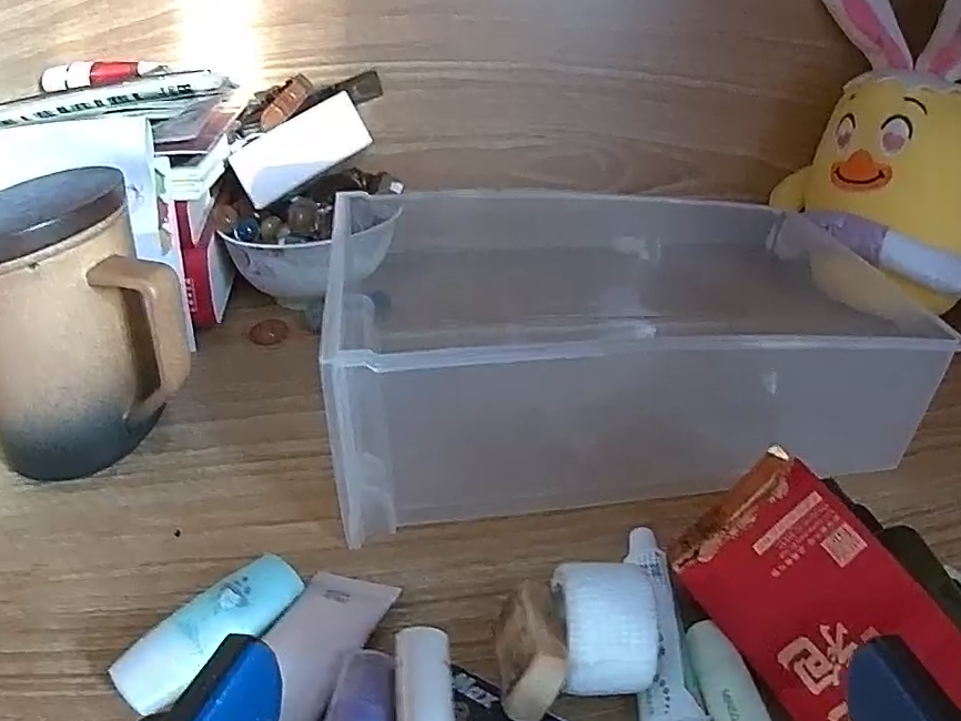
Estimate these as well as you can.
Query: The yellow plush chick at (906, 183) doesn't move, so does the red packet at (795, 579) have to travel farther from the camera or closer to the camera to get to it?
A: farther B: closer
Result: A
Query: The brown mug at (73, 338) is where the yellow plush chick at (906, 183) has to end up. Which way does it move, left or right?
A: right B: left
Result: B
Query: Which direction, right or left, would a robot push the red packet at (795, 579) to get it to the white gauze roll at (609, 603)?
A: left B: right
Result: A
